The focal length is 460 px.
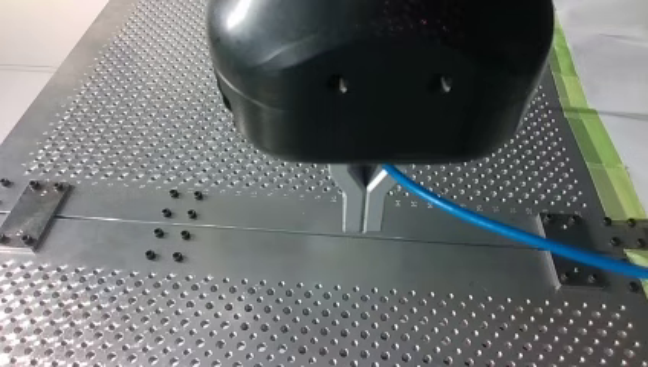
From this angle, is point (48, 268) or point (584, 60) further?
point (584, 60)

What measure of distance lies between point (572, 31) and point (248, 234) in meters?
0.715

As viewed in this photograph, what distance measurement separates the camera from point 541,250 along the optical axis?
0.534 m

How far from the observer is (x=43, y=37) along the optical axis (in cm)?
80.2

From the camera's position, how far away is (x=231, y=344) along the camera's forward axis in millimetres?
453

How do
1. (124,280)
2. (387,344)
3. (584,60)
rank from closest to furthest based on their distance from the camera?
(387,344) < (124,280) < (584,60)

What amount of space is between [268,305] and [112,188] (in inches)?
10.20

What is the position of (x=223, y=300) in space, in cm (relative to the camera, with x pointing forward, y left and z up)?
(48.4, 11.0, -10.7)

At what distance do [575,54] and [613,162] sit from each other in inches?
10.63

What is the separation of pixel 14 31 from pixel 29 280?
55.1 centimetres

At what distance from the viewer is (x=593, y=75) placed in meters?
0.767

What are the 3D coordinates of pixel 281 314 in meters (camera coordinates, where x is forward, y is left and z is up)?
(0.475, 0.048, -0.119)

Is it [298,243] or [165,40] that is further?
[165,40]

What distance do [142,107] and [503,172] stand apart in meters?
0.517

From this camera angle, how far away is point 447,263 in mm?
520

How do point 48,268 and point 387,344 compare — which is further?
point 48,268

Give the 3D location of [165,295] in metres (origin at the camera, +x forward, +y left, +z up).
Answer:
(0.490, 0.172, -0.103)

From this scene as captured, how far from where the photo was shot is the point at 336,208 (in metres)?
0.567

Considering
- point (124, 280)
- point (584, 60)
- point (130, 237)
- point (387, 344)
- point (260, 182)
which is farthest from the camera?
point (584, 60)

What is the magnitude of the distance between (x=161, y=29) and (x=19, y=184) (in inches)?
14.85

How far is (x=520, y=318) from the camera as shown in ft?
1.576

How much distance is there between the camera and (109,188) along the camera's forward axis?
1.901ft

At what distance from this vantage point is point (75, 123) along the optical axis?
25.86 inches
